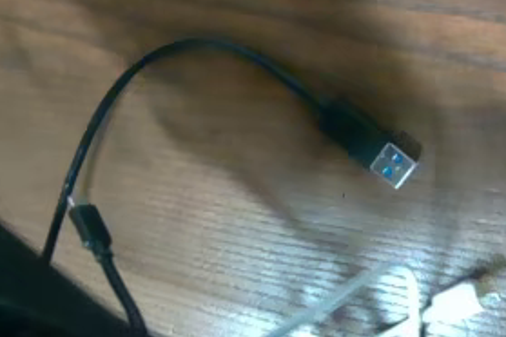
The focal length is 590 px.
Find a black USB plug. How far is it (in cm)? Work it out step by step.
Position in the image: (383, 149)
Endpoints: (319, 107), (413, 169)
Size in the image = √((413 - 319)² + (169 - 107)²) = 113 px
Physical size ≈ 4.2 cm
Depth = focal length · physical size / size in the image = 590 · 4.2 / 113 = 21.9 cm
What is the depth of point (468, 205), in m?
0.21
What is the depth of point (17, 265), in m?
0.12
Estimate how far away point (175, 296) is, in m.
0.27
